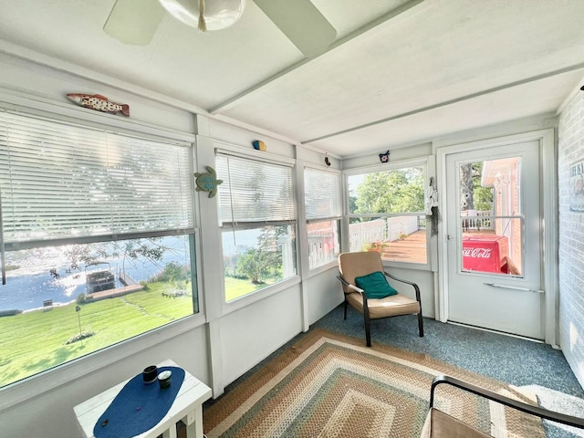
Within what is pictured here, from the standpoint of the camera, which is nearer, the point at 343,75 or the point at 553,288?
the point at 343,75

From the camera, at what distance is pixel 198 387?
1.30 m

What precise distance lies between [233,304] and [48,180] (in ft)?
4.89

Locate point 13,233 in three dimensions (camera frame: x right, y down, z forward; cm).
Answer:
(-135, 7, 113)

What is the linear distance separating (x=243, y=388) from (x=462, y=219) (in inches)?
117

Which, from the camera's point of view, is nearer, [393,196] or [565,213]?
[565,213]

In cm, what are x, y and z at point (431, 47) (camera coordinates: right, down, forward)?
(75, -92, 125)

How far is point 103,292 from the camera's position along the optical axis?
1.43 m

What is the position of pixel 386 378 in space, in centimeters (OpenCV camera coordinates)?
(80, 136, 199)

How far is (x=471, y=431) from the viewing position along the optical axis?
43.7 inches

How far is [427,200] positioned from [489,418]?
7.07 ft

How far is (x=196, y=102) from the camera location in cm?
178

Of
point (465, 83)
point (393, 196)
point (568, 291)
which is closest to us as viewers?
point (465, 83)

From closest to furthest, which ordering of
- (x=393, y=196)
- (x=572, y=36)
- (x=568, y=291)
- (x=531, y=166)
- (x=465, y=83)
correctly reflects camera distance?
1. (x=572, y=36)
2. (x=465, y=83)
3. (x=568, y=291)
4. (x=531, y=166)
5. (x=393, y=196)

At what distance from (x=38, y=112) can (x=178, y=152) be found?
0.72 metres

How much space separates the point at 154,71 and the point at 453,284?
3613mm

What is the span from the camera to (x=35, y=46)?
1138 millimetres

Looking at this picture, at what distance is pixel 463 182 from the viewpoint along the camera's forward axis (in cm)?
282

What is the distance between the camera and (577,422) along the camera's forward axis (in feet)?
3.08

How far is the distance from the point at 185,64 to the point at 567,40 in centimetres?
206

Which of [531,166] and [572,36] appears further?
[531,166]

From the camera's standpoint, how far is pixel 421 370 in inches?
80.7

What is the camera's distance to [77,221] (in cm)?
131
